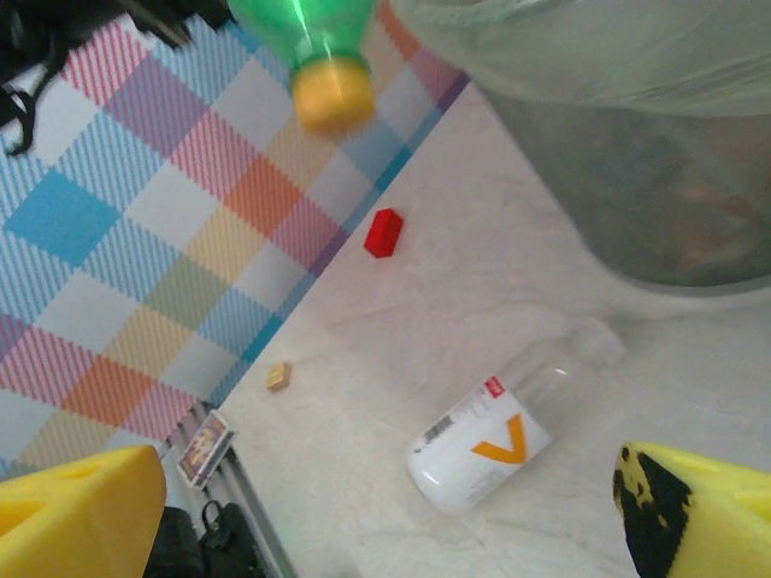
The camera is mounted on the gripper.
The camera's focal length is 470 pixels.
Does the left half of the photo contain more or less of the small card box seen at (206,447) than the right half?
more
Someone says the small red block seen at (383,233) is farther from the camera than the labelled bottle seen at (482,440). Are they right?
yes
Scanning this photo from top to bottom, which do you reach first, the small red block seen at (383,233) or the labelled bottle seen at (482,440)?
the small red block
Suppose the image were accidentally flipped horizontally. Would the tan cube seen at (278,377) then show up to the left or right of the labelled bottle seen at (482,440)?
right
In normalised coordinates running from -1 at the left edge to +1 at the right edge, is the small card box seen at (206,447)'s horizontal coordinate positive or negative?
negative
